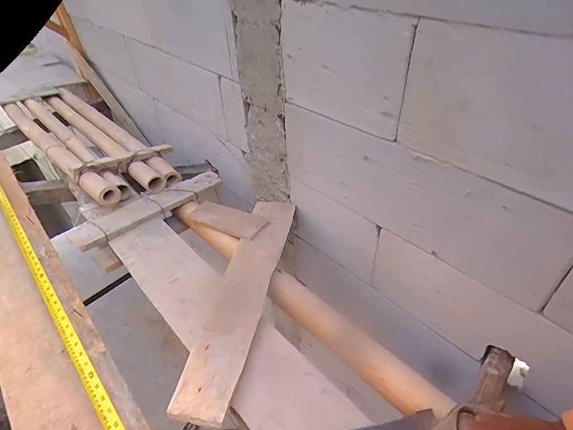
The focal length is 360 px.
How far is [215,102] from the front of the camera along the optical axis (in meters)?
1.04

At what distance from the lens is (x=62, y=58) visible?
2.12 m

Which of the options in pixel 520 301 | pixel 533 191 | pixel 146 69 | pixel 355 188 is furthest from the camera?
pixel 146 69

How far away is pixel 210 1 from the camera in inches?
33.00

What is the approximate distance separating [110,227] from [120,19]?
85.0 centimetres

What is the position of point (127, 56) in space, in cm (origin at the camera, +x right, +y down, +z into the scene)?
(-61.8, -61.3, 138.8)

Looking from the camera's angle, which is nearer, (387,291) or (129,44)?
(387,291)

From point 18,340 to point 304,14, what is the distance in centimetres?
84.3

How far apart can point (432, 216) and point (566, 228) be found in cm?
19.6

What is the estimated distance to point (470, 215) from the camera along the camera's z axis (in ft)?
1.91

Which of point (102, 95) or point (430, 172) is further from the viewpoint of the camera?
point (102, 95)

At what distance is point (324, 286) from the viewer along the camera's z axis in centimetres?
105.1

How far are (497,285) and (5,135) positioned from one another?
1.86 meters

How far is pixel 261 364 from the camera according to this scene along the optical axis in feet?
2.03

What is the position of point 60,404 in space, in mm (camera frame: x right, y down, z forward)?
(-394, 329, 623)

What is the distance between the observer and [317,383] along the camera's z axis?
0.59 meters

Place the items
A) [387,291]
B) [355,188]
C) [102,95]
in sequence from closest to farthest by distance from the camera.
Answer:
[355,188] → [387,291] → [102,95]

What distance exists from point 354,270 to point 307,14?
0.58 m

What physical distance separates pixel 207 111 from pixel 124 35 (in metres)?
0.55

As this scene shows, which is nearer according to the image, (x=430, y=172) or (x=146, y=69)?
(x=430, y=172)

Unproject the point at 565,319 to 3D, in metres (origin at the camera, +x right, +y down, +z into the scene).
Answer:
(0.421, 0.157, 0.541)

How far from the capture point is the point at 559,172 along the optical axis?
45.7cm

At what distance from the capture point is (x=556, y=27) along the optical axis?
15.13 inches
